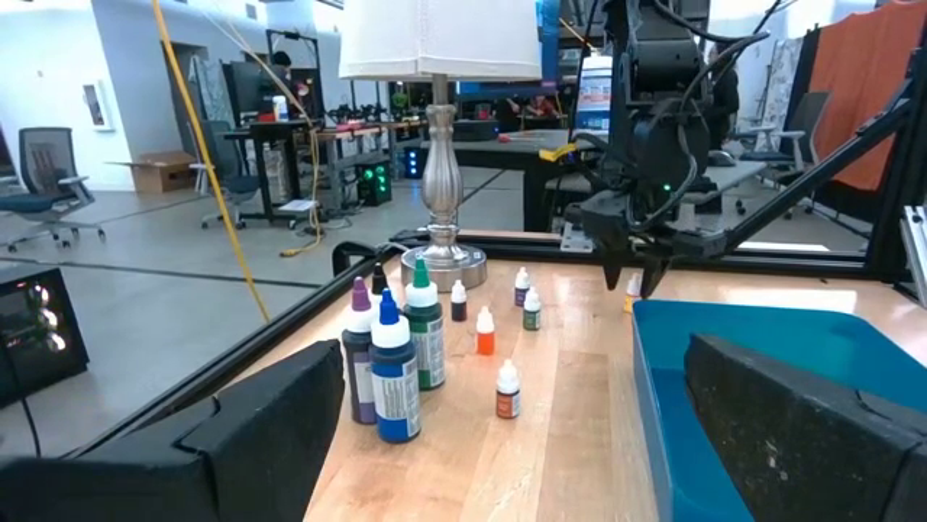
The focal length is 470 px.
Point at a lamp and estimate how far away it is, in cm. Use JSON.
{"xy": [413, 41], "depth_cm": 47.0}
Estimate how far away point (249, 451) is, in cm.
6.9
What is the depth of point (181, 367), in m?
1.95
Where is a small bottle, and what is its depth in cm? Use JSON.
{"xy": [507, 383], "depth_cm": 38.3}
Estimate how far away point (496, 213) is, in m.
3.45
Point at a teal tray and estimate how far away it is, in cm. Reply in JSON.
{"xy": [826, 341], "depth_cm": 39.0}
